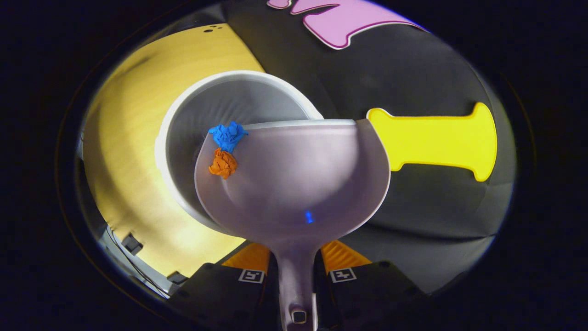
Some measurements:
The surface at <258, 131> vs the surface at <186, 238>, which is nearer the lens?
The surface at <258, 131>

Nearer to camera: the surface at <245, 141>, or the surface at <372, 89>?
The surface at <245, 141>

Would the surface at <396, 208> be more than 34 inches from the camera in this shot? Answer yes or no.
No

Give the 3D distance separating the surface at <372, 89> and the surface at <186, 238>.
Approx. 25 inches

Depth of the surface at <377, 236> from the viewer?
Approx. 16 inches

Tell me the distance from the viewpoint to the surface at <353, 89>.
Approx. 11 inches

